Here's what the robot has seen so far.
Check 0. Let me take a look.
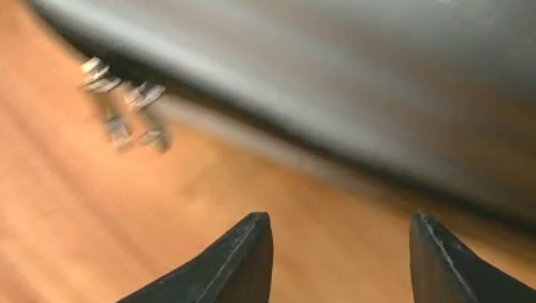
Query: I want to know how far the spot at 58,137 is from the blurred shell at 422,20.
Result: 266 millimetres.
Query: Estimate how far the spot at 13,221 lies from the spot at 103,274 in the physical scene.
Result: 60 millimetres.
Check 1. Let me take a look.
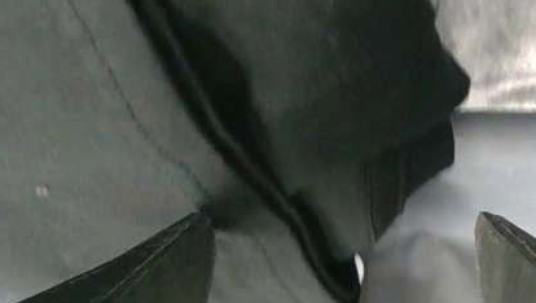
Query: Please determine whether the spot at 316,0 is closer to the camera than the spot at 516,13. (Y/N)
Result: Y.
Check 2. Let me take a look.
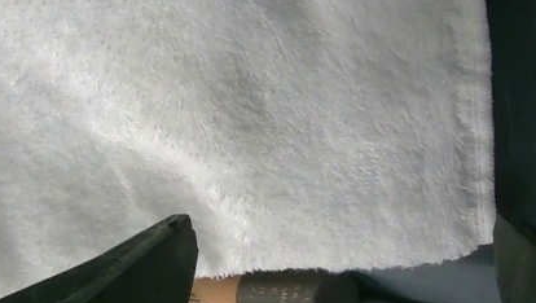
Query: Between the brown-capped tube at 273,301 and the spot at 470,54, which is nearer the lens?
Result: The spot at 470,54.
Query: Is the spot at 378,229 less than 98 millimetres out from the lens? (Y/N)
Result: N.
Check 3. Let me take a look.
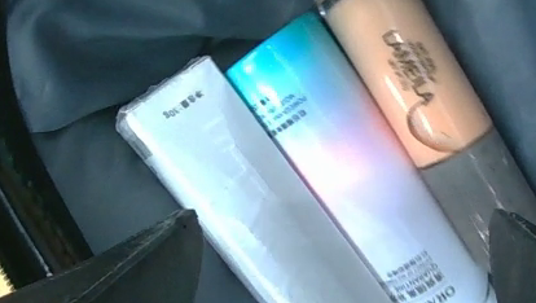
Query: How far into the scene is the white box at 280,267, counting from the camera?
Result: 190 millimetres.
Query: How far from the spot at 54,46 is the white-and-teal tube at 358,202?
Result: 107 millimetres.
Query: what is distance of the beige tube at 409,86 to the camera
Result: 180 millimetres.
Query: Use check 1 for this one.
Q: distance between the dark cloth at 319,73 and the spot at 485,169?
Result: 78 millimetres.
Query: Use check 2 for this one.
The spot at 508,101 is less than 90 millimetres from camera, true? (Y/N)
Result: N.
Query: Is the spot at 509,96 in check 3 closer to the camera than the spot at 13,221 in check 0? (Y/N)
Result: Y.
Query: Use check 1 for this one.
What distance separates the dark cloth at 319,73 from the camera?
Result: 129 millimetres.
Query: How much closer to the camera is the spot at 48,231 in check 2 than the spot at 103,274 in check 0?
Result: 129 millimetres.
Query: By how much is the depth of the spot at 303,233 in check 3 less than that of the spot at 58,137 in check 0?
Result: 163 millimetres.
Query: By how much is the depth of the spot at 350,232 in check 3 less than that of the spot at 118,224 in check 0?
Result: 148 millimetres.
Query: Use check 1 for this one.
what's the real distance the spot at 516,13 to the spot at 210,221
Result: 102 millimetres.
